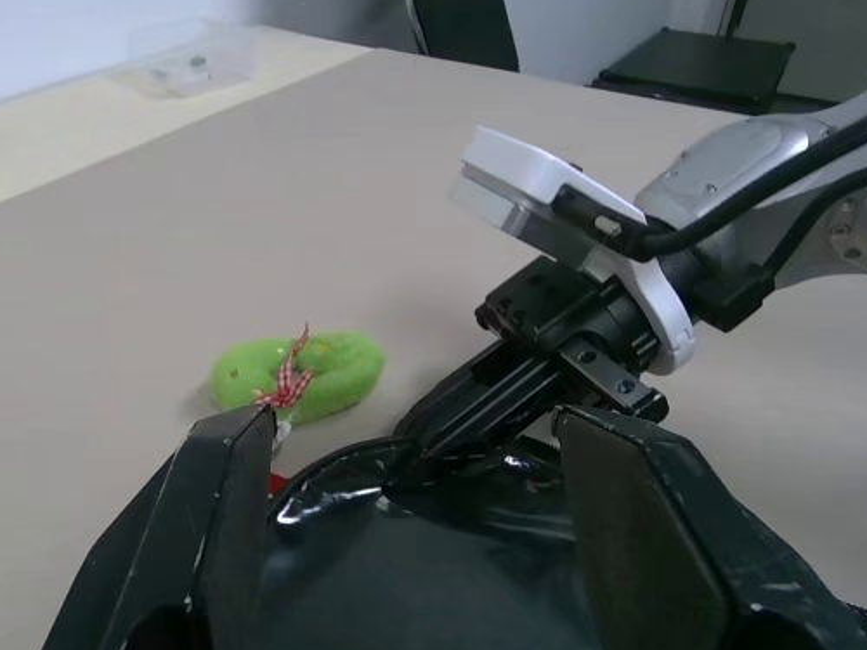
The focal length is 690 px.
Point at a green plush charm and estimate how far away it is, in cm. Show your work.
Position in the image: (316, 375)
Endpoints: (212, 396), (383, 359)
Span in pixels = √((383 − 212)² + (396 − 359)²) = 175 px
Real span ≈ 7.8 cm
Distance = focal length × real span ÷ span in pixels = 690 × 7.8 ÷ 175 = 30.8 cm
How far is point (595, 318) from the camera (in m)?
0.24
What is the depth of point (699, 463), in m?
0.08
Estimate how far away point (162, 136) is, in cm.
61.9
